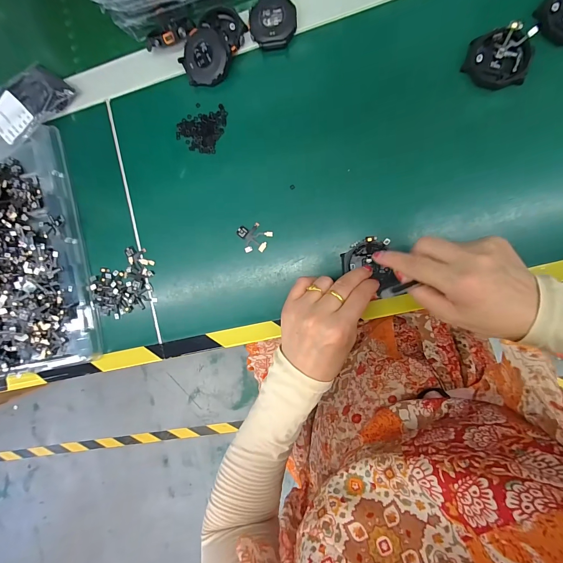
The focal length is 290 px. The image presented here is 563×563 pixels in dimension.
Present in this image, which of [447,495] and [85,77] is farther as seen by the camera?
[85,77]

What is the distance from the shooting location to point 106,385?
116.8 cm

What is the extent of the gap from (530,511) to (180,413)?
117.8 cm

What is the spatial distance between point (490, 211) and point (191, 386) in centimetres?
112.0

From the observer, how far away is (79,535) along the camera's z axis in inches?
48.05

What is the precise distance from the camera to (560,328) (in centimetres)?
21.1

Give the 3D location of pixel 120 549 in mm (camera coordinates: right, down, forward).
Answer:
(-671, 1115, 1200)

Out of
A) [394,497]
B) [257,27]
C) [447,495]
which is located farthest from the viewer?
[257,27]

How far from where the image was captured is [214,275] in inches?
12.44

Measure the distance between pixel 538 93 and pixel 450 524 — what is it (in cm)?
36.2

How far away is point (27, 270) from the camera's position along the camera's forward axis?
0.325 m

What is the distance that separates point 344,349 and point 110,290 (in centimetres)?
26.5

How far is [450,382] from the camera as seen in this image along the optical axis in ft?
1.180

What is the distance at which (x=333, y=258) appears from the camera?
0.295m

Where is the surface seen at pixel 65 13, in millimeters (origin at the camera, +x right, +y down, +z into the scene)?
(-256, -318, 343)

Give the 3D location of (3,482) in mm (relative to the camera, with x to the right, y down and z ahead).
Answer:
(-1245, 898, 1291)

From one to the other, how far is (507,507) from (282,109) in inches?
14.09

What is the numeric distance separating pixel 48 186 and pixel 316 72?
325mm

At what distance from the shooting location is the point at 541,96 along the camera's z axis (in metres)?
0.266

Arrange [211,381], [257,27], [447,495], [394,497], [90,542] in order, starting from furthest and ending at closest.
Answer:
[90,542] > [211,381] > [257,27] > [394,497] > [447,495]

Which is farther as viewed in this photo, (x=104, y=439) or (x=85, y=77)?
(x=104, y=439)

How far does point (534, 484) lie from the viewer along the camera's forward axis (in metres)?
0.155

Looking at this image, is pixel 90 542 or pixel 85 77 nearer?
pixel 85 77
